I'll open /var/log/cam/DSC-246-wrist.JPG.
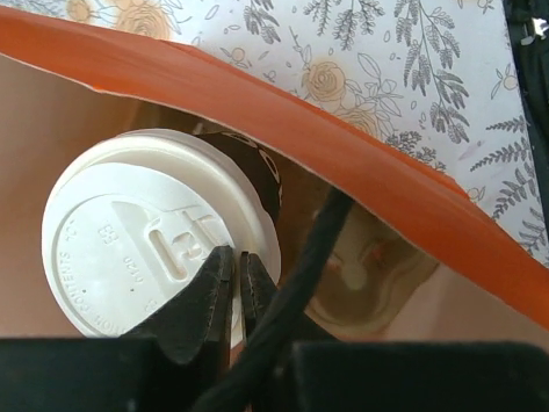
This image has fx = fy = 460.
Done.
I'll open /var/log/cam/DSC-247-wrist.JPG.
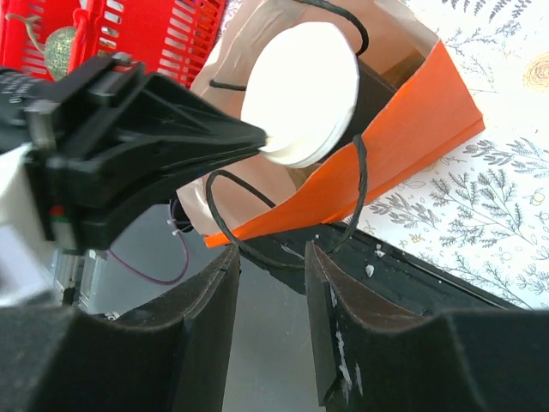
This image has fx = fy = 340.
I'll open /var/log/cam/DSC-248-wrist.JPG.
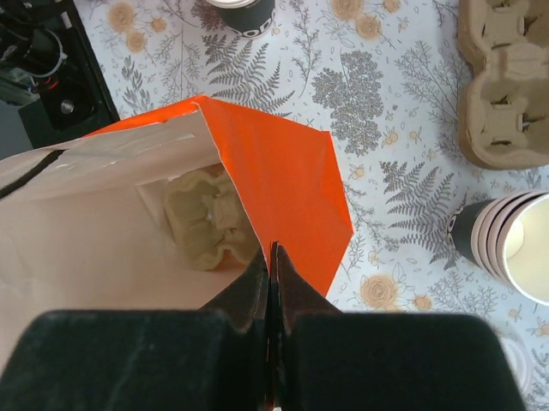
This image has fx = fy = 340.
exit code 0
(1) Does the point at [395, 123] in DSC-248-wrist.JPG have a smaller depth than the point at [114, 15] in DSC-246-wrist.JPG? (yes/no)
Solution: No.
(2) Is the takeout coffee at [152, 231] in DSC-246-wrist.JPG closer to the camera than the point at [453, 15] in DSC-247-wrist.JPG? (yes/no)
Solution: Yes.
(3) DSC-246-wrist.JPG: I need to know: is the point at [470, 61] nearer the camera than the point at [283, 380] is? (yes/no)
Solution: No.
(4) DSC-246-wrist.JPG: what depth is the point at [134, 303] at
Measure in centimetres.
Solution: 16
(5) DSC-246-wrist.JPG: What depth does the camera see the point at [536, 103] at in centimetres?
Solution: 30
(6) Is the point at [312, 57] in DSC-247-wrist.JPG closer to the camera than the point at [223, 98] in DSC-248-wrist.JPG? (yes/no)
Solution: Yes.
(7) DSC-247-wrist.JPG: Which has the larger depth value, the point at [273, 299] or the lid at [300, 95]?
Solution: point at [273, 299]
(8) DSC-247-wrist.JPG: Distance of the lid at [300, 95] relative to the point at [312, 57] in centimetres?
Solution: 2
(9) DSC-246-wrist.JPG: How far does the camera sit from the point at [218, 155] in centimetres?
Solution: 15
